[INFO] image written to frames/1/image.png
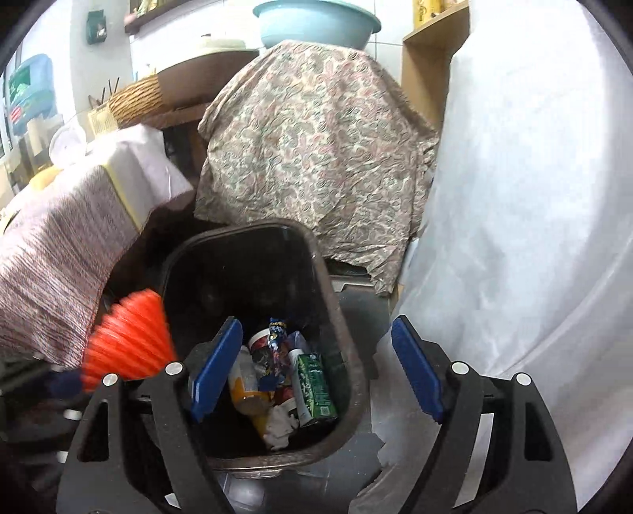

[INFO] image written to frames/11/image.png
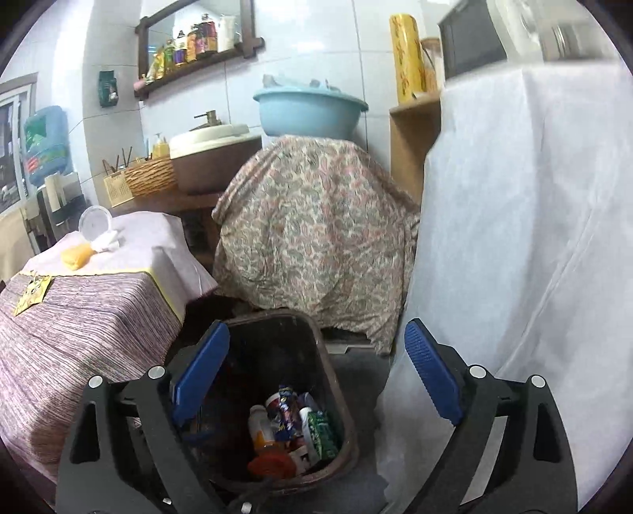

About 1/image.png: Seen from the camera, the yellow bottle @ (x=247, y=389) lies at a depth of 337 mm.
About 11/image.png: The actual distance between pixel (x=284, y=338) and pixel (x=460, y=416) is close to 427 mm.
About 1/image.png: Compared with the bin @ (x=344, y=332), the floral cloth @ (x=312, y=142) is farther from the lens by 280 mm.
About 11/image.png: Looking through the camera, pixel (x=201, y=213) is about 687 mm away.
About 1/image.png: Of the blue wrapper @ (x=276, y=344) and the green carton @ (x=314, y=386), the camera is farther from the blue wrapper.
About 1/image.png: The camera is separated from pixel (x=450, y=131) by 243 mm.
